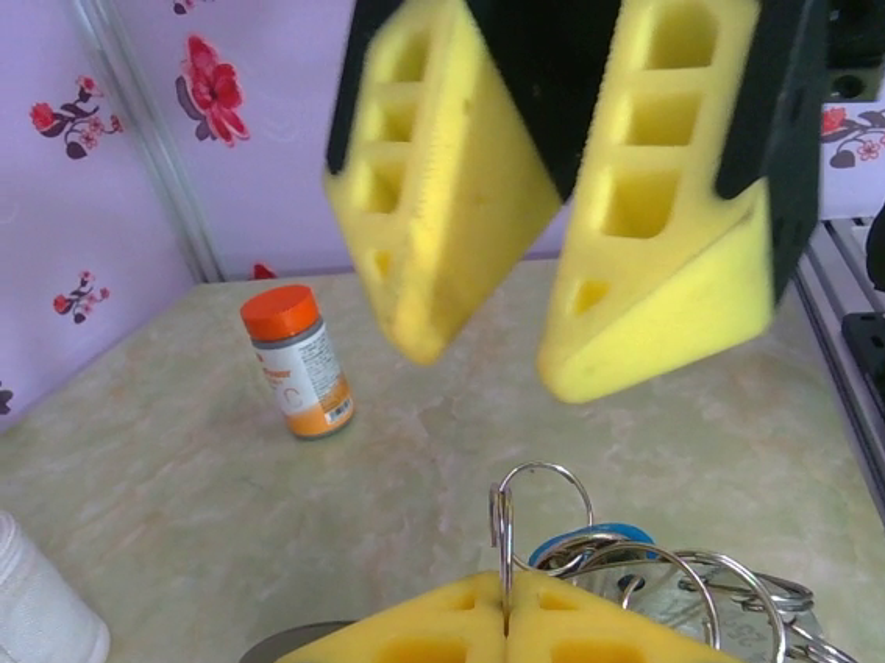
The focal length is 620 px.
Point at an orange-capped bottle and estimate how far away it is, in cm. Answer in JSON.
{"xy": [283, 319], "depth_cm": 41.9}
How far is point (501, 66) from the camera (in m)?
0.117
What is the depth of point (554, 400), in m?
0.466
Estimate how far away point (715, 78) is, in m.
0.081
